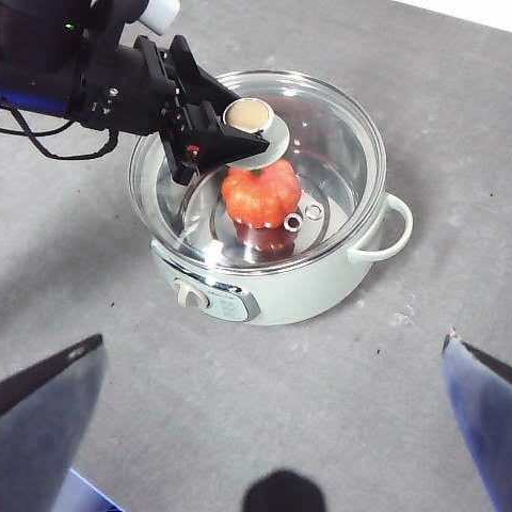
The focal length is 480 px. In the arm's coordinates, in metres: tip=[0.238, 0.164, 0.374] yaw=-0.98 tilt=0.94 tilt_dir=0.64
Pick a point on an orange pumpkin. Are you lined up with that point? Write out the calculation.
Orange pumpkin: pixel (260, 194)
Going straight down, the gripper lands at: (297, 497)
Gap right in the image ≈ -0.030 m
Gap up in the image ≈ 0.259 m
Image right, in the arm's axes = (cos(yaw), sin(yaw)) = (cos(-0.98), sin(-0.98)) = (0.557, -0.830)
Image up, in the arm's axes = (-sin(yaw), cos(yaw)) = (0.830, 0.557)
Move = gap right × image right + gap up × image up = -0.030 × (0.557, -0.830) + 0.259 × (0.830, 0.557) = (0.198, 0.169) m
New position = tip + move = (0.238, 0.164) + (0.198, 0.169) = (0.436, 0.333) m
Length of the move = √(0.198² + 0.169²) = 0.260 m
Lined up (within 0.02 m)? 0.260 ≥ 0.02, so no
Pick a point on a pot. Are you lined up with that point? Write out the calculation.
Pot: pixel (300, 289)
Going straight down, the gripper lands at: (297, 497)
Gap right in the image ≈ 0.007 m
Gap up in the image ≈ 0.156 m
Image right, in the arm's axes = (cos(yaw), sin(yaw)) = (cos(-0.98), sin(-0.98)) = (0.557, -0.830)
Image up, in the arm's axes = (-sin(yaw), cos(yaw)) = (0.830, 0.557)
Move = gap right × image right + gap up × image up = 0.007 × (0.557, -0.830) + 0.156 × (0.830, 0.557) = (0.133, 0.081) m
New position = tip + move = (0.238, 0.164) + (0.133, 0.081) = (0.371, 0.245) m
Length of the move = √(0.133² + 0.081²) = 0.156 m
Lined up (within 0.02 m)? 0.156 ≥ 0.02, so no
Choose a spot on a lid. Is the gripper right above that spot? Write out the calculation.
Lid: pixel (336, 139)
Going straight down, the gripper lands at: (297, 497)
Gap right in the image ≈ 0.051 m
Gap up in the image ≈ 0.332 m
Image right, in the arm's axes = (cos(yaw), sin(yaw)) = (cos(-0.98), sin(-0.98)) = (0.557, -0.830)
Image up, in the arm's axes = (-sin(yaw), cos(yaw)) = (0.830, 0.557)
Move = gap right × image right + gap up × image up = 0.051 × (0.557, -0.830) + 0.332 × (0.830, 0.557) = (0.304, 0.143) m
New position = tip + move = (0.238, 0.164) + (0.304, 0.143) = (0.542, 0.307) m
Length of the move = √(0.304² + 0.143²) = 0.336 m
Lined up (within 0.02 m)? 0.336 ≥ 0.02, so no
